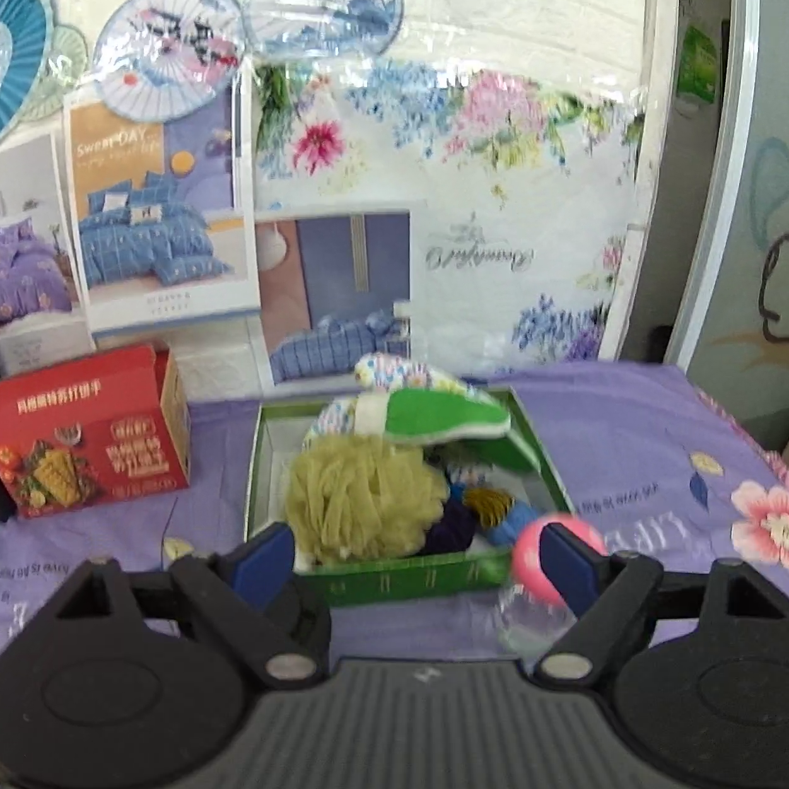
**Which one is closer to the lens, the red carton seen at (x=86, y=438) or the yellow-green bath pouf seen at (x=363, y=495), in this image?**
The yellow-green bath pouf, by the look of it.

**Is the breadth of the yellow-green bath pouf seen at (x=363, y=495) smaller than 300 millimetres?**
yes

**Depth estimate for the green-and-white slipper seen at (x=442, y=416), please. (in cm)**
It's roughly 39.1 centimetres from the lens.

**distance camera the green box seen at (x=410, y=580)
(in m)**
It's about 0.358 metres away.

